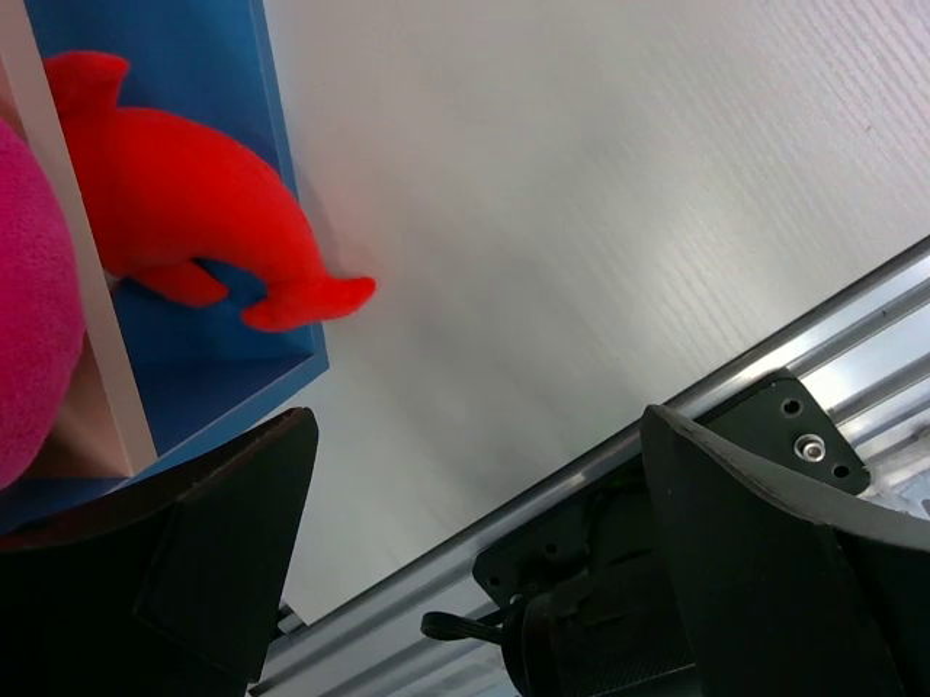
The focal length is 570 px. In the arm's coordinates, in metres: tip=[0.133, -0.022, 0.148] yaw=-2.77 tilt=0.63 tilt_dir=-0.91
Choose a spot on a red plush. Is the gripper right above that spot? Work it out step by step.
Red plush: at (182, 211)
Going straight down, the gripper lands at: (537, 314)
Offset right in the image ≈ -0.136 m
Offset up in the image ≈ 0.053 m
Image right, in the arm's axes = (cos(yaw), sin(yaw)) = (cos(-2.77), sin(-2.77)) = (-0.932, -0.363)
Image up, in the arm's axes = (-sin(yaw), cos(yaw)) = (0.363, -0.932)
Move = offset right × image right + offset up × image up = -0.136 × (-0.932, -0.363) + 0.053 × (0.363, -0.932) = (0.146, 0.000) m
Goal = tip + move = (0.133, -0.022) + (0.146, 0.000) = (0.279, -0.022) m
Distance to move = √(0.146² + 0.000²) = 0.146 m
Lined up (within 0.02 m)? 0.146 ≥ 0.02, so no
